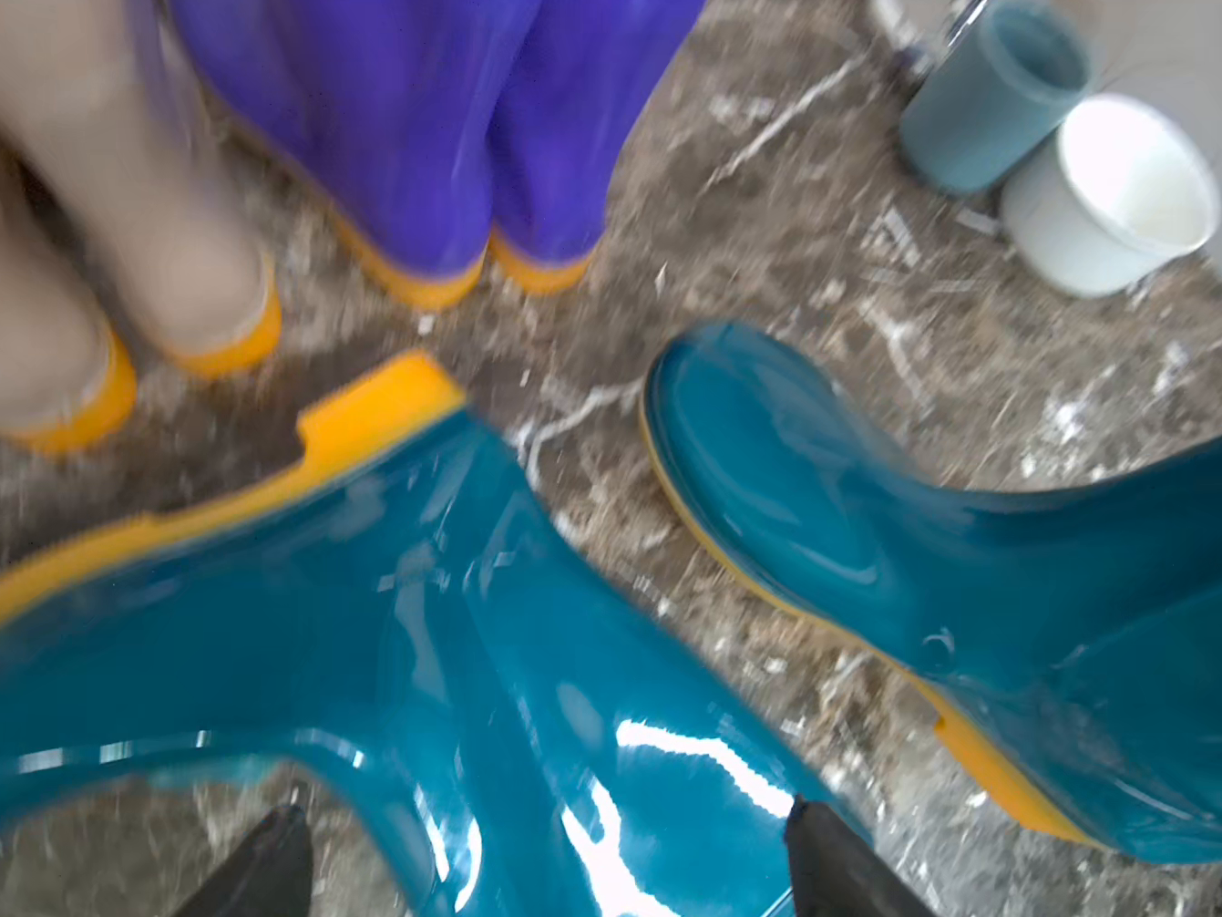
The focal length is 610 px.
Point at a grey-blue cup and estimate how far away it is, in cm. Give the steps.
Pixel: (1011, 79)
Opposite edges: (949, 57), (1040, 141)
Span in pixels = sqrt((1040 - 949)^2 + (141 - 57)^2) = 124 px
Physical span: about 7.2 cm
Distance from the camera = focal length * physical span / span in pixels = 610 * 7.2 / 124 = 35.4 cm
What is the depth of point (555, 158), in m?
0.250
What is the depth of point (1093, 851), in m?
0.298
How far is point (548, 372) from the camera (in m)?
0.319
